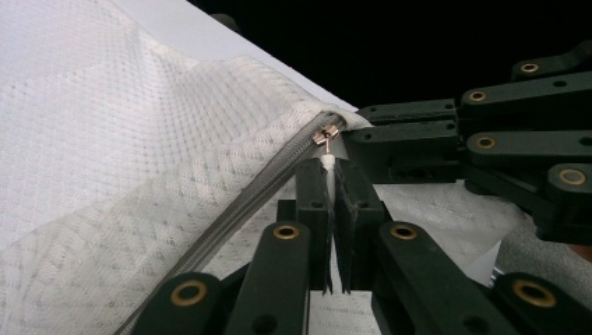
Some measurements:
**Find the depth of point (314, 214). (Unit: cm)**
about 7.8 cm

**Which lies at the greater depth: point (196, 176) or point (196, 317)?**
point (196, 176)

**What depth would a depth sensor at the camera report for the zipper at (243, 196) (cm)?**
about 12.5 cm

